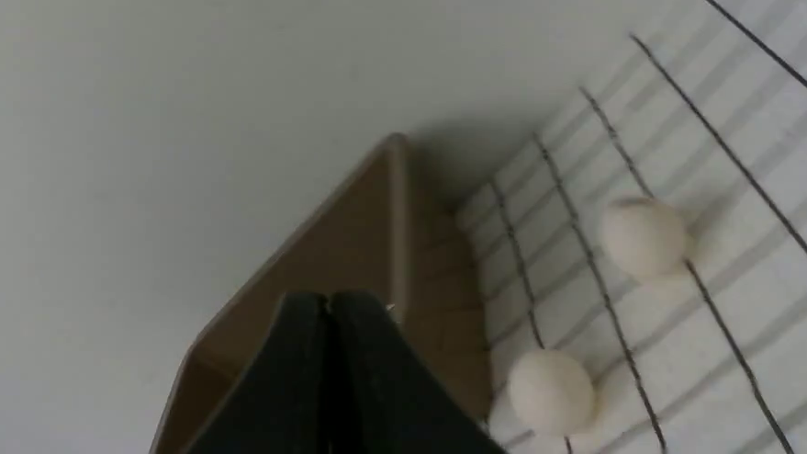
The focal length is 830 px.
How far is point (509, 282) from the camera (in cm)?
56.7
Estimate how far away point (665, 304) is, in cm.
44.5
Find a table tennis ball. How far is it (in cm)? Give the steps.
Location: (552, 391)
Edges: (509, 392), (594, 392)
Span in pixels = 594 - 509 = 85 px
True span ≈ 4.2 cm
Distance = focal length * true span / span in pixels = 830 * 4.2 / 85 = 41.0 cm
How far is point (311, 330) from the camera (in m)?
0.10
